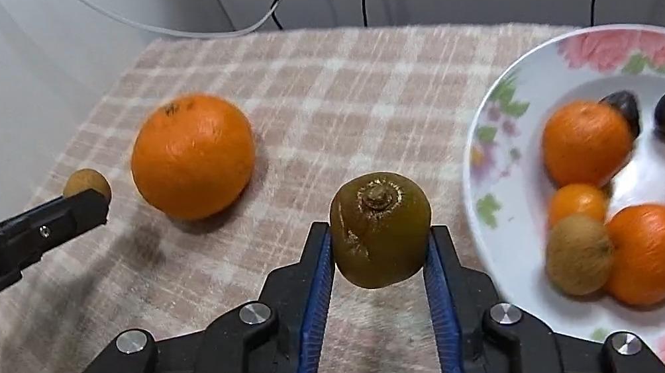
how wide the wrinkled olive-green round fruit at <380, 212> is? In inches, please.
1.1 inches

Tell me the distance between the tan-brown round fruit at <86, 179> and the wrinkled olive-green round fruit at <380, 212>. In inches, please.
6.3 inches

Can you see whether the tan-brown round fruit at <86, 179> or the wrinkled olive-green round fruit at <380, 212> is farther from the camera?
the tan-brown round fruit

